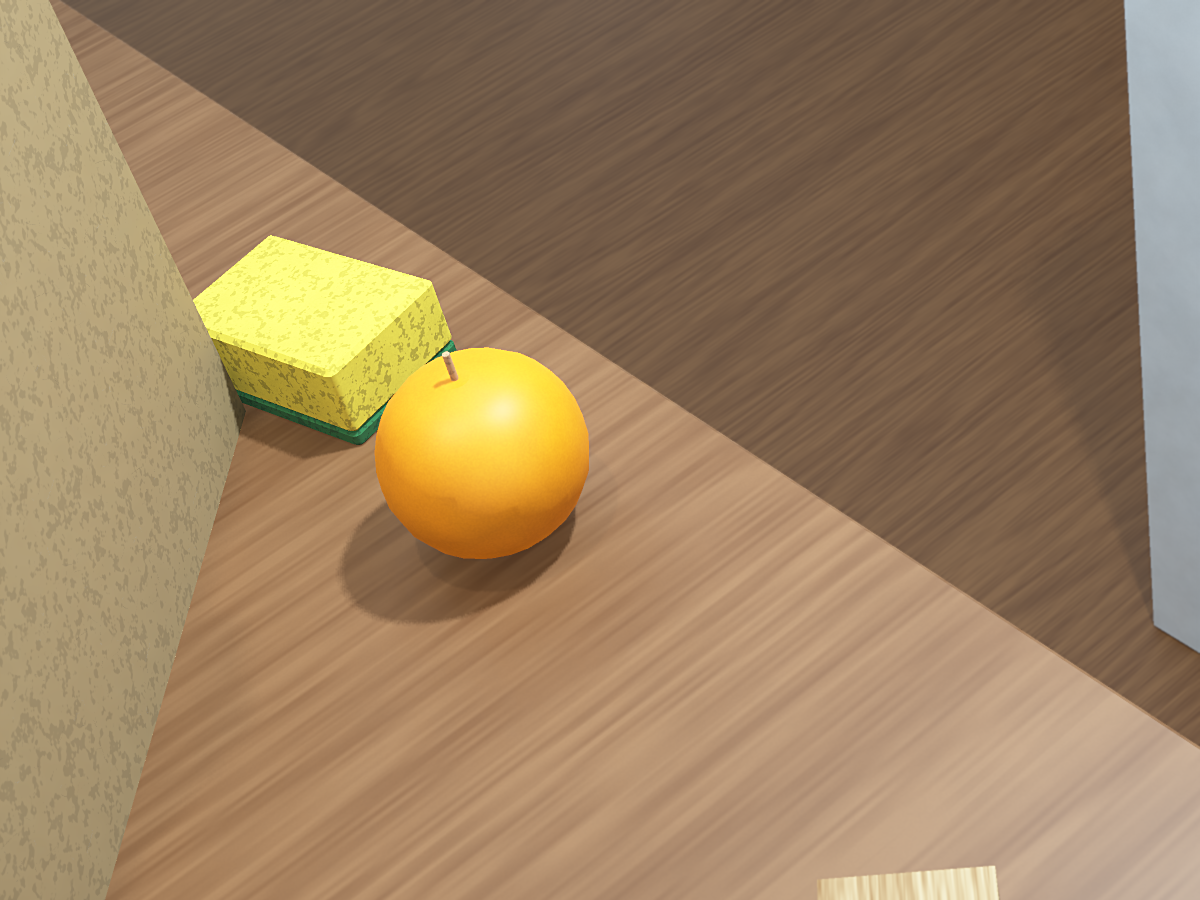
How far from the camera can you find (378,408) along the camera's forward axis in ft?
2.162

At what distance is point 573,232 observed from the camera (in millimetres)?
2207

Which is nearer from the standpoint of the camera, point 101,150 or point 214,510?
point 101,150

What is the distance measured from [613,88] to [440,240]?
36.2 centimetres

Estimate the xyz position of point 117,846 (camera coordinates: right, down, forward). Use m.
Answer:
(-0.145, 0.119, 0.541)

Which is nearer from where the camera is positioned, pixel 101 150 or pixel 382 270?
pixel 101 150

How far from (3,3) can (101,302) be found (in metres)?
0.097

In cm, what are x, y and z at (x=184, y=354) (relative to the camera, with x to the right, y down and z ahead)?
(-14.8, -3.4, 64.2)

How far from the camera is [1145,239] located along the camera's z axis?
1275mm

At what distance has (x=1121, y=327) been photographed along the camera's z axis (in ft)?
6.057

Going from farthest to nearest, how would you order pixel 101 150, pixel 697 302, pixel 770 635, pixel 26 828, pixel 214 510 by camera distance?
pixel 697 302 > pixel 214 510 > pixel 101 150 > pixel 770 635 > pixel 26 828

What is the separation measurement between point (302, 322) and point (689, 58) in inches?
73.66

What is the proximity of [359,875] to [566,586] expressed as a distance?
0.117 m

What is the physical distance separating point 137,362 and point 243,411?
3.50 inches

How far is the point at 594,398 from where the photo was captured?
647 millimetres

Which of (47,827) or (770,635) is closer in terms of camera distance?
(47,827)

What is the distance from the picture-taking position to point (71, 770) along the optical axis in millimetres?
520

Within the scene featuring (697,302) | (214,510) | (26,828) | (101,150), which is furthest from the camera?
(697,302)

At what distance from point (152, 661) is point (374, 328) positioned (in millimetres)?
145

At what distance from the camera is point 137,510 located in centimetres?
58.7

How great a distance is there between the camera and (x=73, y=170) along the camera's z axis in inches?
22.70

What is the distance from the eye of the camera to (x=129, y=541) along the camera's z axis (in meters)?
0.578

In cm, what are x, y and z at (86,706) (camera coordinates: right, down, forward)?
(-15.2, 7.6, 53.4)
